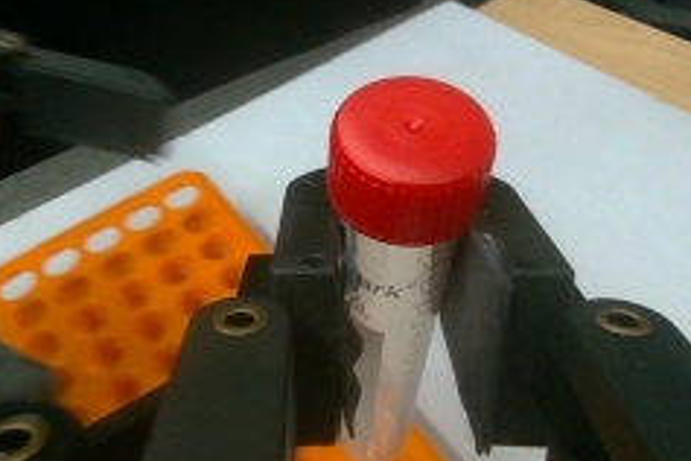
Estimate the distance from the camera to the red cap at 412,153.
The camera is 0.069 metres from the red cap at 412,153.

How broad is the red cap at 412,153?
Around 0.018 metres, I'd say.

